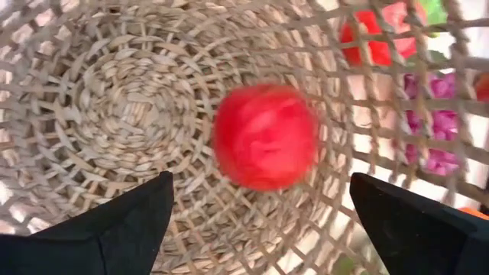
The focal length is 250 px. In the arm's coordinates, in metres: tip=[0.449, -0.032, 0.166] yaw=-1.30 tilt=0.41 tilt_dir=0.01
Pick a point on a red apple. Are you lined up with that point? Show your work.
Red apple: pixel (266, 137)
Where the gripper would land: (244, 167)
Error right in the image: about 0.015 m
Error up in the image: about 0.023 m
Image right, in the arm's axes = (cos(yaw), sin(yaw)) = (cos(-1.30), sin(-1.30)) = (0.267, -0.964)
Image up, in the arm's axes = (-sin(yaw), cos(yaw)) = (0.964, 0.267)
Move = error right * image right + error up * image up = 0.015 * (0.267, -0.964) + 0.023 * (0.964, 0.267) = (0.026, -0.008) m
Target = tip + move = (0.449, -0.032) + (0.026, -0.008) = (0.475, -0.040) m
Length of the move = sqrt(0.026^2 + (-0.008)^2) = 0.027 m
Lined up (within 0.02 m)? 0.027 >= 0.02, so no
